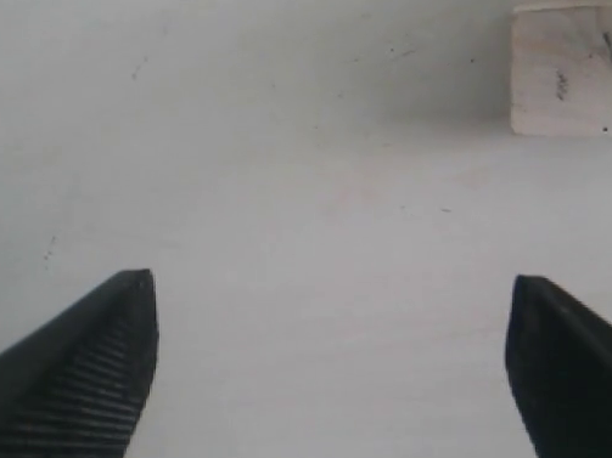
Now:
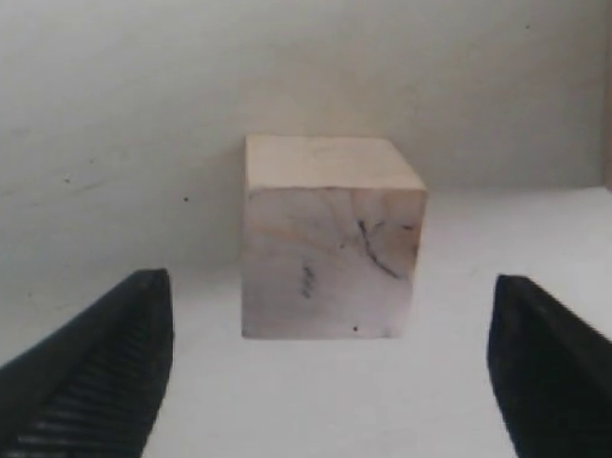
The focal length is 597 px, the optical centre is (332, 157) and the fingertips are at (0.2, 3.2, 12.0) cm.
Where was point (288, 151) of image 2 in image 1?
[551, 4]
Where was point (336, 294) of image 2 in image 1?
[587, 98]
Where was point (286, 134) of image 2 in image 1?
[552, 1]
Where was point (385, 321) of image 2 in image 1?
out of view
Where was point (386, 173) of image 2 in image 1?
out of view
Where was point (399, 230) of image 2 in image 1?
out of view
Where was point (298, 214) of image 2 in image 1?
[552, 30]
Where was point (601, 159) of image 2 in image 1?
out of view
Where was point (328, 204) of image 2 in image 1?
[576, 21]
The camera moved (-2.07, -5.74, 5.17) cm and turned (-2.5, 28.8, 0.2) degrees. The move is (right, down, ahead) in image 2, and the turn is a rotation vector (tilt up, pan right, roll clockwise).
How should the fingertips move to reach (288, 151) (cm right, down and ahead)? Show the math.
Same point in image 1: (551, 4)
Lens distortion: small
With the camera's turn undone = (551, 4) rotated by (2.5, -28.8, -0.2) degrees = (241, -16)
Parallax in y = -16 − 151 = -167 px
Pixels from centre = -16 − 157 = -173 px
Depth = (focal length × move down − pixels from centre × move ahead) ÷ parallax = (597 × (-5.74) − (-173) × 5.17) ÷ (-167) = (-3426.78 − (-894.41)) ÷ (-167) = -2532.37 ÷ (-167) = 15.2 cm
Right of the camera = (x − centre x) × depth ÷ focal length = (288 − 332) × 15.2 ÷ 597 = -1.1 cm
Down from the camera = (y − centre y) × depth ÷ focal length = (151 − 157) × 15.2 ÷ 597 = -0.2 cm
Offset = (right, down, depth) − fingertips = (-1.1, -0.2, 15.2) − (0.2, 3.2, 12.0) = (-1.3, -3.4, 3.2) cm
Would closing now pinch that exact spot? no
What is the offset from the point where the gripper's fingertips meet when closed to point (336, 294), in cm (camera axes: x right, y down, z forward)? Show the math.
Same point in image 1: (587, 98)
Lens distortion: small
With the camera's turn undone = (587, 98) rotated by (2.5, -28.8, -0.2) degrees = (273, 76)
Parallax in y = 76 − 294 = -218 px
Pixels from centre = 76 − 157 = -81 px
Depth = (focal length × move down − pixels from centre × move ahead) ÷ parallax = (597 × (-5.74) − (-81) × 5.17) ÷ (-218) = (-3426.78 − (-418.77)) ÷ (-218) = -3008.01 ÷ (-218) = 13.8 cm
Right of the camera = (x − centre x) × depth ÷ focal length = (336 − 332) × 13.8 ÷ 597 = 0.1 cm
Down from the camera = (y − centre y) × depth ÷ focal length = (294 − 157) × 13.8 ÷ 597 = 3.2 cm
Offset = (right, down, depth) − fingertips = (0.1, 3.2, 13.8) − (0.2, 3.2, 12.0) = (-0.1, 0.0, 1.8) cm
Would closing now pinch that exact spot? no
